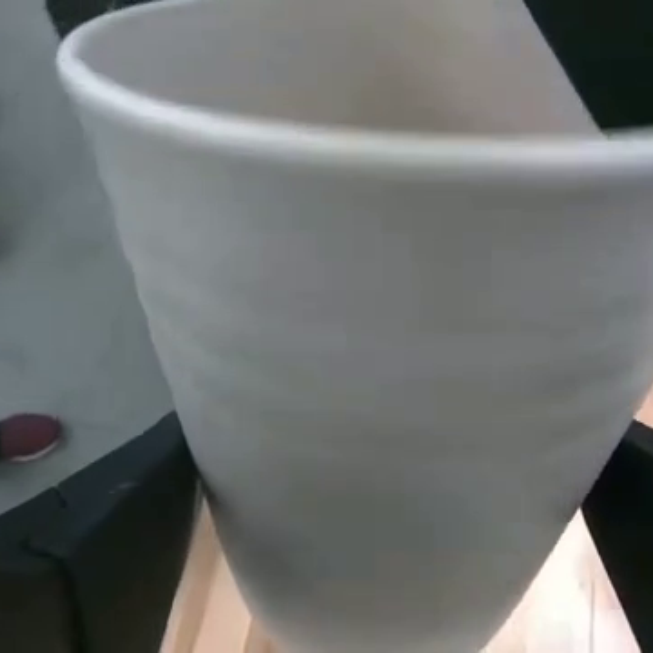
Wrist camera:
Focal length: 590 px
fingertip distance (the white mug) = 0.068 m
